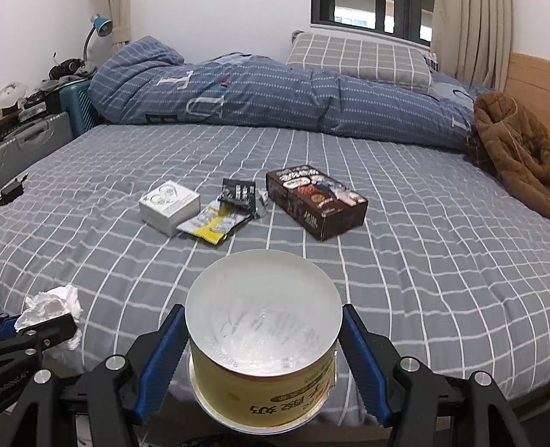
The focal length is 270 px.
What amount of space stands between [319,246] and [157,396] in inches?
12.43

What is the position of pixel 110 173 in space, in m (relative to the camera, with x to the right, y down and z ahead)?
(-0.395, -0.128, 0.561)

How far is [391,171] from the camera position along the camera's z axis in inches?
25.44

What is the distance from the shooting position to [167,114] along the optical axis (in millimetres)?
947

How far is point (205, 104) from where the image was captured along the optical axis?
896mm

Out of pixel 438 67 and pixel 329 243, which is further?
pixel 438 67

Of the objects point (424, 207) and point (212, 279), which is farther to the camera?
point (424, 207)

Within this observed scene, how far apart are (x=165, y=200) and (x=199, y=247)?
0.095 m

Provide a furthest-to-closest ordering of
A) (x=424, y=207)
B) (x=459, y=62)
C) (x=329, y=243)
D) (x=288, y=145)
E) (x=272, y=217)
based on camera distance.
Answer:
(x=459, y=62)
(x=288, y=145)
(x=424, y=207)
(x=272, y=217)
(x=329, y=243)

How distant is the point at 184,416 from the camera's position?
318 mm

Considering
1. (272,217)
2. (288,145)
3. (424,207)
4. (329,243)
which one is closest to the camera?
(329,243)

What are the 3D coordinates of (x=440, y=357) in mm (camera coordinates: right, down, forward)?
(181, 140, 226)

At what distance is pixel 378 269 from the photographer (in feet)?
1.078

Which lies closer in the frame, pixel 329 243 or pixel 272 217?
pixel 329 243

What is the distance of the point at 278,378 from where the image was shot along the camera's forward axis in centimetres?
8.3

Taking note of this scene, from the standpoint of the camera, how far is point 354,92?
0.826 metres

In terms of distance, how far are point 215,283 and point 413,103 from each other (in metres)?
0.995

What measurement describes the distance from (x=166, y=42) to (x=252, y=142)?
965mm

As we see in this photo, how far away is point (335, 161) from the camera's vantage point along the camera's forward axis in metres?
0.680

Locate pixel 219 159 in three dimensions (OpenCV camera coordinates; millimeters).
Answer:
(-133, -155, 632)

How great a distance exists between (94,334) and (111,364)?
0.240 meters

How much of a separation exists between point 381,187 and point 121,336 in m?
0.533

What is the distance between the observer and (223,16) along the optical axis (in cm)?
107.5
